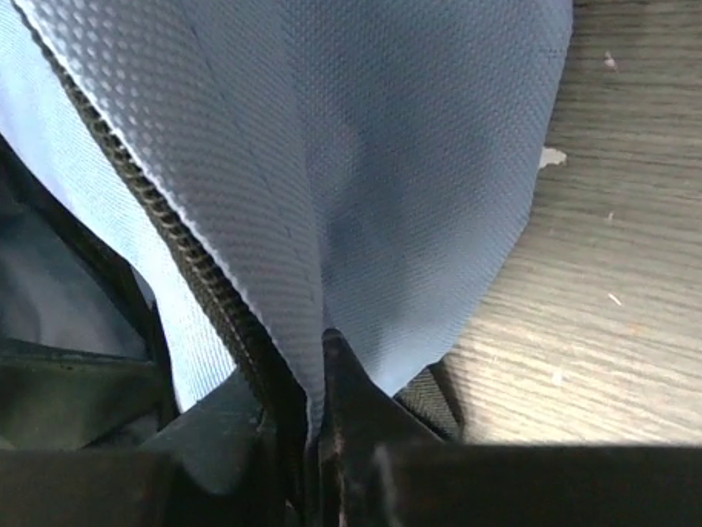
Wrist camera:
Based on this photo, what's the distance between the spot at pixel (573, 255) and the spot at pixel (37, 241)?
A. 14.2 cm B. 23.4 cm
B. 23.4 cm
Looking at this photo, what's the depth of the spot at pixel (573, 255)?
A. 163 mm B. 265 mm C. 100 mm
A. 163 mm
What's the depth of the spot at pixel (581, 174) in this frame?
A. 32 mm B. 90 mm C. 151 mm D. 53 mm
C. 151 mm
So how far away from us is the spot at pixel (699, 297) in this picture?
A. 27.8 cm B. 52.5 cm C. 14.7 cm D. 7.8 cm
C. 14.7 cm
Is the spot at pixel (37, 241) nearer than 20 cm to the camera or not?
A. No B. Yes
A. No
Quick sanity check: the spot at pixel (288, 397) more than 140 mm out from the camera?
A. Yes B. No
B. No
